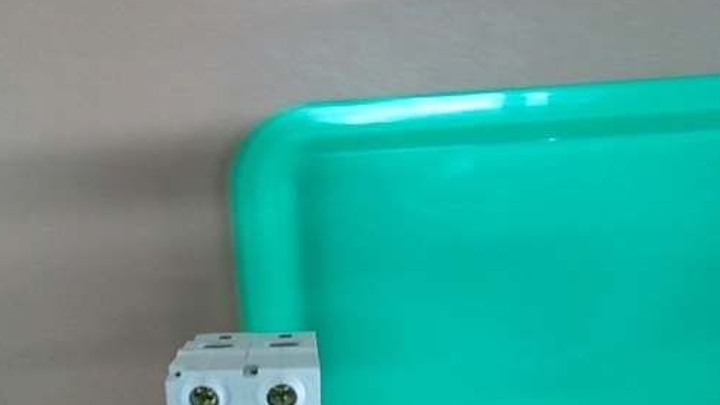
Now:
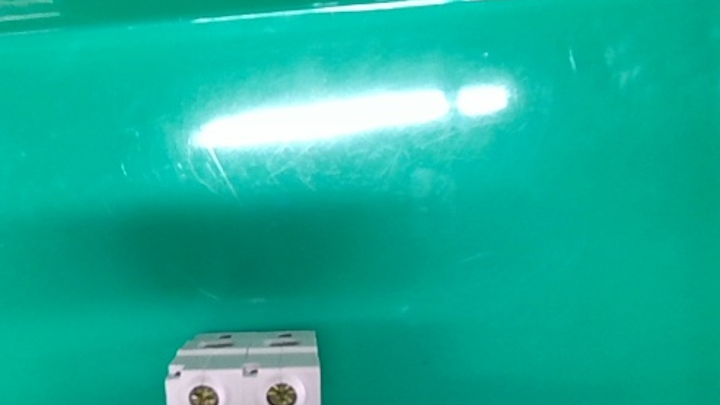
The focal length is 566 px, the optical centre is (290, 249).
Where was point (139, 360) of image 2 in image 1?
[483, 338]
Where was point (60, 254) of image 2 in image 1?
[443, 276]
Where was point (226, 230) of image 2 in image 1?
[546, 263]
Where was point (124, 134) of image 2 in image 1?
[492, 206]
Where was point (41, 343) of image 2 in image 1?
[425, 328]
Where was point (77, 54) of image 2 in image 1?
[469, 157]
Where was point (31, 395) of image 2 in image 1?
[414, 359]
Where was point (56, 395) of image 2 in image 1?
[429, 359]
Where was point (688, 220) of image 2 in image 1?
out of view
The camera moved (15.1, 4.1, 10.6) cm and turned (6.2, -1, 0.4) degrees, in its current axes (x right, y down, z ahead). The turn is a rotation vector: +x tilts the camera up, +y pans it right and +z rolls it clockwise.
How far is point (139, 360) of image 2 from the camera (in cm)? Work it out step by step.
Same point in image 1: (483, 338)
Lens distortion: small
Without the rotation = (483, 338) rotated by (-6.2, 1, -0.4) degrees = (500, 401)
Disparity in x = 500 - 139 = 361 px
Pixels from centre = 500 - 290 = 210 px
Depth = (focal length * move right - pixels from centre * move ahead) / disparity = (566 * 15.1 - 210 * 10.6) / 361 = (8546.6 - 2226) / 361 = 6320.6 / 361 = 17.5 cm
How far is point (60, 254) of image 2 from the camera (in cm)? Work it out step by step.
Same point in image 1: (443, 276)
Lens distortion: small
Without the rotation = (443, 276) rotated by (-6.2, 1, -0.4) degrees = (456, 337)
Disparity in x = 456 - 60 = 396 px
Pixels from centre = 456 - 290 = 166 px
Depth = (focal length * move right - pixels from centre * move ahead) / disparity = (566 * 15.1 - 166 * 10.6) / 396 = (8546.6 - 1759.6) / 396 = 6787 / 396 = 17.1 cm
